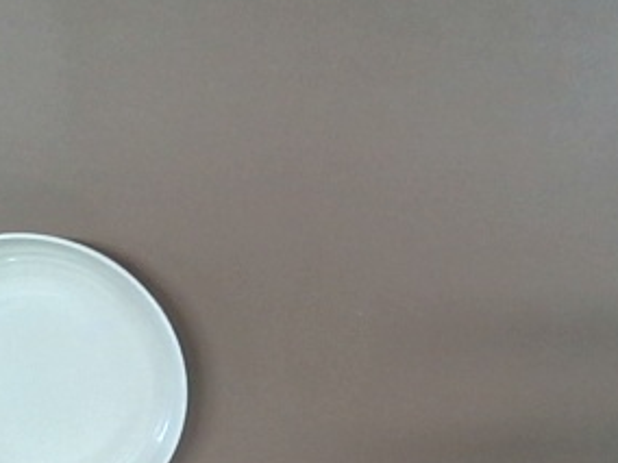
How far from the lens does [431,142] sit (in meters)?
0.543

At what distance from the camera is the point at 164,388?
0.533m

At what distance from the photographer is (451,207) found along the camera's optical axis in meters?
0.548

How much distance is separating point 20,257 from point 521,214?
12.51 inches

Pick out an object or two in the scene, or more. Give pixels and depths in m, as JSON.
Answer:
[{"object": "beige plate", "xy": [29, 385], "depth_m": 0.535}]

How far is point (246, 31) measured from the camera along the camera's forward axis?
52.8cm

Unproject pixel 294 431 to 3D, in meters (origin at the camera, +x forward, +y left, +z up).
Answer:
(0.556, 0.009, -0.135)

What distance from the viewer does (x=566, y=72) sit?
1.787ft

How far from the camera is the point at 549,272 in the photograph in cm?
55.7

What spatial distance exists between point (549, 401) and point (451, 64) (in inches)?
9.07

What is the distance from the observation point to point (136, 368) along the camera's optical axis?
1.762ft

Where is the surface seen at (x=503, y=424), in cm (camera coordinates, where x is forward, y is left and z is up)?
(56.6, -13.3, -13.2)

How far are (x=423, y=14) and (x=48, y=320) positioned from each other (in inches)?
11.82

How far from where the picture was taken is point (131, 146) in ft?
1.738

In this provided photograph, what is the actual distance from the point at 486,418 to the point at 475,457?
0.029 m

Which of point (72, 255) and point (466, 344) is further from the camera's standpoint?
point (466, 344)
